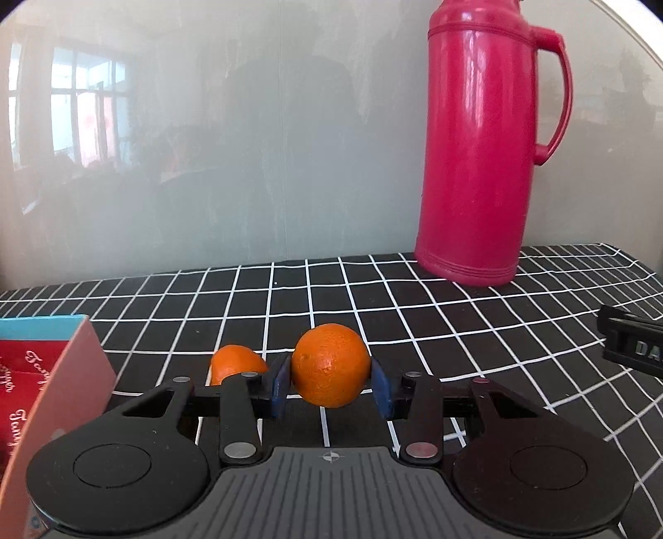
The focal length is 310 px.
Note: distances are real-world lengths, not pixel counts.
dist pixel column 143, row 252 to pixel column 315, row 171	25.4 centimeters
pixel column 542, row 352 depth (from camera)	21.4 centimeters
pixel column 276, row 206 vs pixel column 422, row 418 nearer	pixel column 422, row 418
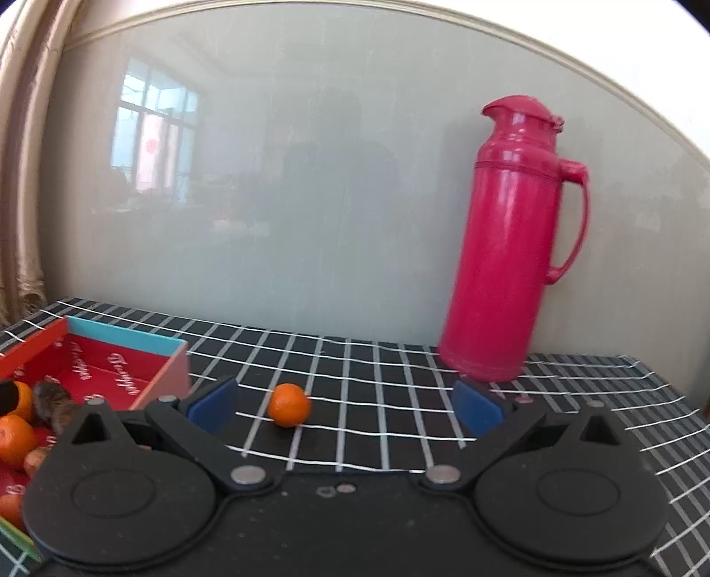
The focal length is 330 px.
dist pixel column 147, row 134 to pixel column 564, row 424	61.4 centimeters
pixel column 289, row 29 depth (from camera)	38.0 centimeters
pixel column 430, row 253 vs pixel column 564, row 424 nearer	pixel column 564, row 424
